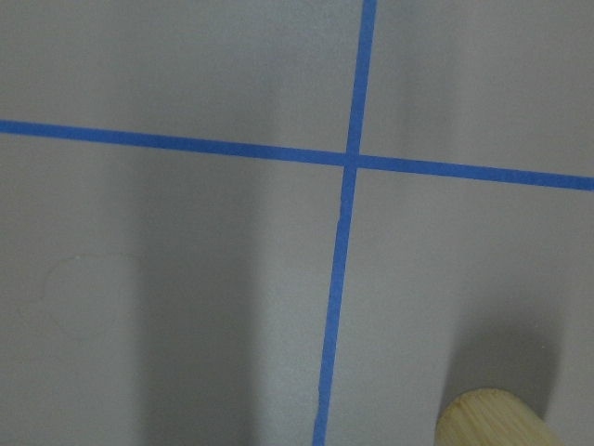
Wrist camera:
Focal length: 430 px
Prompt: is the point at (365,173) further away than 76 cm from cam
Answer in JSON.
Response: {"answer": false}

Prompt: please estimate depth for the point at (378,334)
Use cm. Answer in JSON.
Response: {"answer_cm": 33.2}

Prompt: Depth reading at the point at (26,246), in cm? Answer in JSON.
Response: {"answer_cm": 33.4}

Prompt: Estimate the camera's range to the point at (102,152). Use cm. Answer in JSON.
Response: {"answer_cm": 32.7}

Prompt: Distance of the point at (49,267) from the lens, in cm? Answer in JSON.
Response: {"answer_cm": 33.5}

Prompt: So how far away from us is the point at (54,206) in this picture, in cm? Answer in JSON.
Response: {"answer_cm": 33.1}

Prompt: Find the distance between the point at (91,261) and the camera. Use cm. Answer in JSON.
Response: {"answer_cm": 33.4}

